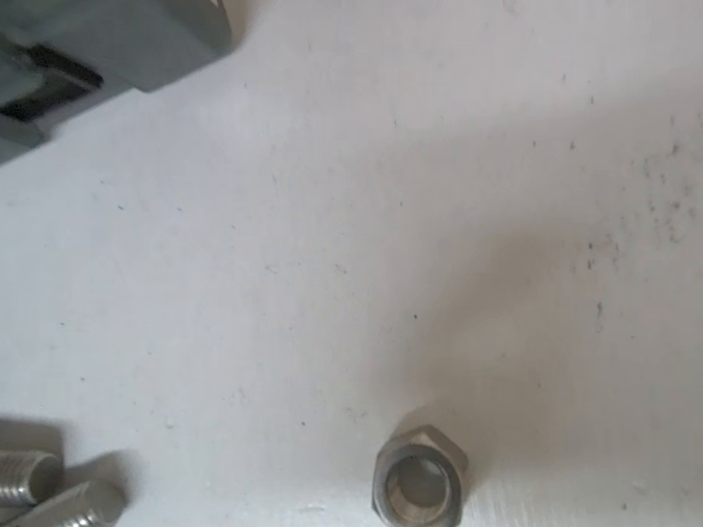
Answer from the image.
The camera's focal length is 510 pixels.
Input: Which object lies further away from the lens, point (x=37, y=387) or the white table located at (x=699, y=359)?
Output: Point (x=37, y=387).
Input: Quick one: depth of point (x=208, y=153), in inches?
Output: 6.3 in.
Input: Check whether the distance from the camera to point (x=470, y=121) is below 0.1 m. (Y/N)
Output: N.
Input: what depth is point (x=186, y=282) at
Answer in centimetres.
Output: 15.9 cm.
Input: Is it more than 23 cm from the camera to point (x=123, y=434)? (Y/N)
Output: N.
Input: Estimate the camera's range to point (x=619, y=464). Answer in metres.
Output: 0.123 m.
